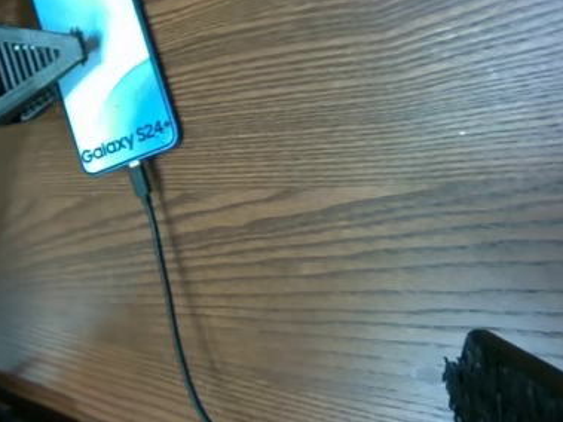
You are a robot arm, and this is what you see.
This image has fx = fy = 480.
How far is the fingertip position from the phone at pixel (121, 116), in m? Digits only.
Answer: 0.243
